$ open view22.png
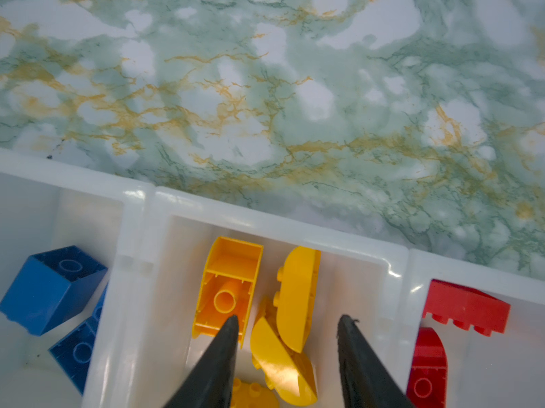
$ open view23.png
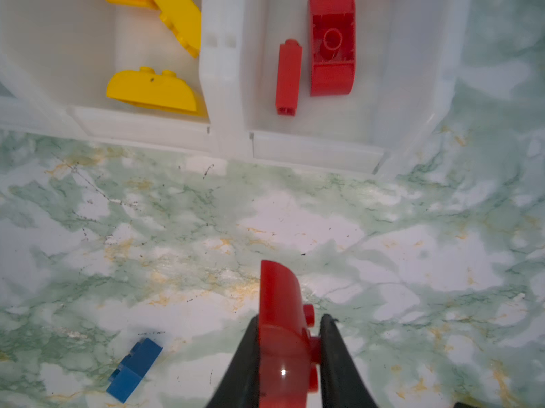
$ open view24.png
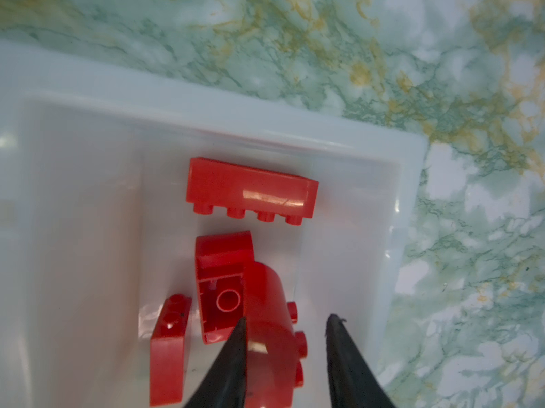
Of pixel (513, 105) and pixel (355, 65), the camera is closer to pixel (355, 65).
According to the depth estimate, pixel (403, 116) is 157 mm from the camera.
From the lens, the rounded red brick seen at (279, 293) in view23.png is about 88 mm away.
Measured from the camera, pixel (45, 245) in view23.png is 229 mm away.
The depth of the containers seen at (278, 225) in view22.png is 104 mm.
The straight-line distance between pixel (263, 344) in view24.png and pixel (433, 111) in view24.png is 184 mm.
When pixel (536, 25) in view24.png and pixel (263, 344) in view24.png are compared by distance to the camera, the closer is pixel (263, 344) in view24.png.
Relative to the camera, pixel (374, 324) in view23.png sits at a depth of 218 mm.
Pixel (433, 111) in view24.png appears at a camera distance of 161 mm.
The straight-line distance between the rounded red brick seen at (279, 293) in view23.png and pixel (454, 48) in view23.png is 138 mm.
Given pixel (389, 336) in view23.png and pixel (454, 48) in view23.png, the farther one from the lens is pixel (389, 336) in view23.png.
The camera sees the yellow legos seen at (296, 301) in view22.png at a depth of 139 mm.
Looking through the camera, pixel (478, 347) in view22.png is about 172 mm away.
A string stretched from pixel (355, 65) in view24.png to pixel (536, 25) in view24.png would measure 163 mm.
